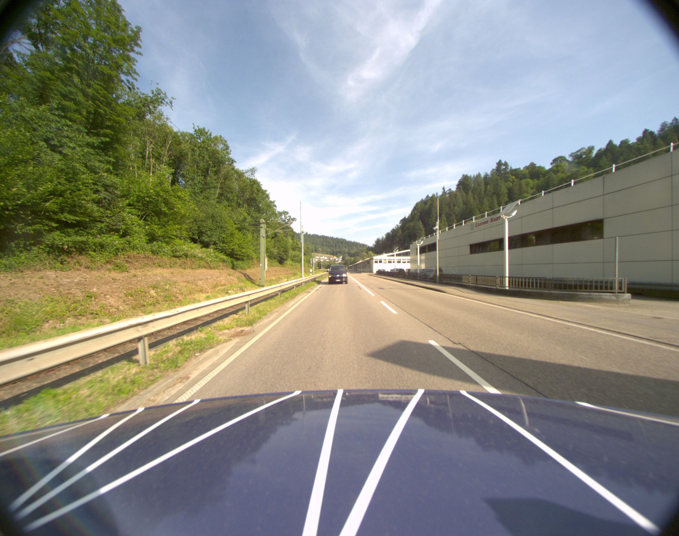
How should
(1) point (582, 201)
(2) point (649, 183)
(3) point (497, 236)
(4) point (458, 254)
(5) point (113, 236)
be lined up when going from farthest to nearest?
(4) point (458, 254)
(3) point (497, 236)
(5) point (113, 236)
(1) point (582, 201)
(2) point (649, 183)

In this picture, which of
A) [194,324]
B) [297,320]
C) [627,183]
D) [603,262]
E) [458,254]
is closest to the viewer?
[194,324]

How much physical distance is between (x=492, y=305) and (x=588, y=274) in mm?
11871

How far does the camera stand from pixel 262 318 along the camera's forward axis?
25.2ft

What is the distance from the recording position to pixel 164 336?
394cm

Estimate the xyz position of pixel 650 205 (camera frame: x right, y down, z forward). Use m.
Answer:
(16.01, -3.36, 12.34)

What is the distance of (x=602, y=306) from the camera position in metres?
9.01

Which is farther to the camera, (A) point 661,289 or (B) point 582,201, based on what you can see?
(B) point 582,201

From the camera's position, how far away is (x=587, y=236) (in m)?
15.7

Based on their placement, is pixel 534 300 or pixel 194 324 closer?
pixel 194 324

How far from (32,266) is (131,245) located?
6.53 metres

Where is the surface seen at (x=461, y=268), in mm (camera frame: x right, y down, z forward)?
(16116, -234, 31933)

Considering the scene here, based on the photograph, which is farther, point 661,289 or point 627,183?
point 627,183

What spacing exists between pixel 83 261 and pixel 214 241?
18.5m

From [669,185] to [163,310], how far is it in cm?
2671

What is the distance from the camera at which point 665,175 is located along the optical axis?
462 inches

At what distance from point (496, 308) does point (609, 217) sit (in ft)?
40.7

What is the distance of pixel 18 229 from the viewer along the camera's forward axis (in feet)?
31.3

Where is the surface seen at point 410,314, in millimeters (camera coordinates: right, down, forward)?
(2405, 1521, 8263)

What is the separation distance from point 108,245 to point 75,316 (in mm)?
7291

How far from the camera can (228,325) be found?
7.08 metres

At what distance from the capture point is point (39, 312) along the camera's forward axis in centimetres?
900

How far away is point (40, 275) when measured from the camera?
10982 millimetres
